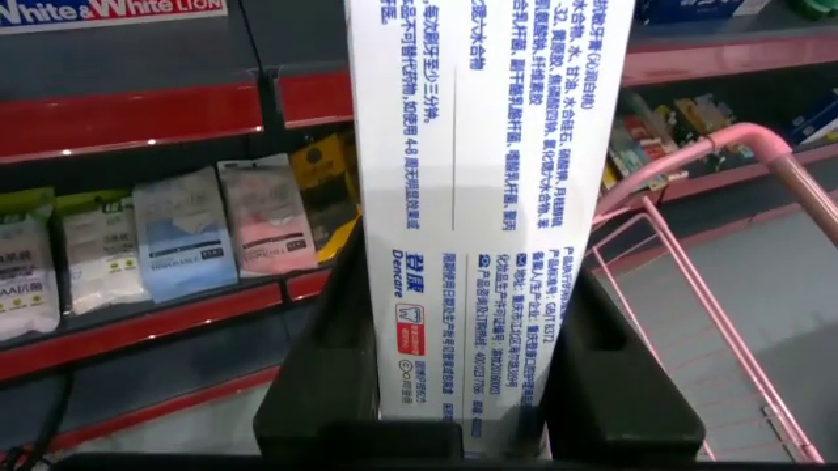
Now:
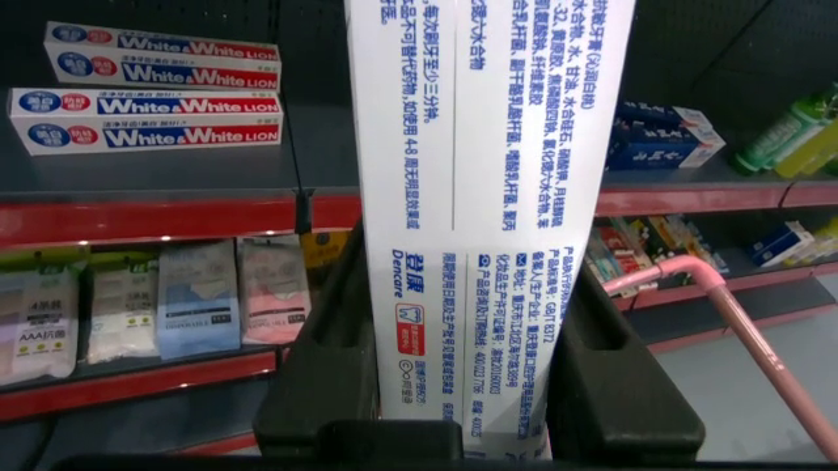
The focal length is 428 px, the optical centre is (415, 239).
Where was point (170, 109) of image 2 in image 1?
out of view
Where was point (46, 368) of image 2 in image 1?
[29, 324]
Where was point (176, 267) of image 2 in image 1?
[152, 202]
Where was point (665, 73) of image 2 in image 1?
out of view
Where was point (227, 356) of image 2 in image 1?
[226, 292]
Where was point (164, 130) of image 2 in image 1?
[57, 0]
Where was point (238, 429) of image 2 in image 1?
[254, 366]
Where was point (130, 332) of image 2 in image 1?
[114, 278]
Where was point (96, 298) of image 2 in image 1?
[69, 245]
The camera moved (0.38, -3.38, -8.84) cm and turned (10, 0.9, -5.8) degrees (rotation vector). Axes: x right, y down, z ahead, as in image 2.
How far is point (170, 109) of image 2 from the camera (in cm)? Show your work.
Same point in image 1: out of view, so can't triangulate
Depth by eye ≈ 39.0 cm
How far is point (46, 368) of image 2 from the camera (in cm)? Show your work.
Same point in image 1: (29, 324)
Lens distortion: small
With the camera's turn undone = (29, 324) rotated by (-10, -0.9, 5.8) degrees = (-12, 364)
Shift in x = -12 − 46 = -58 px
Pixels from centre = -12 − 415 = -427 px
Depth = (focal length × move right − pixels from centre × move ahead) / shift = (428 × 0.38 − (-427) × (-8.84)) / (-58) = (162.64 − 3774.68) / (-58) = -3612.04 / (-58) = 62.3 cm
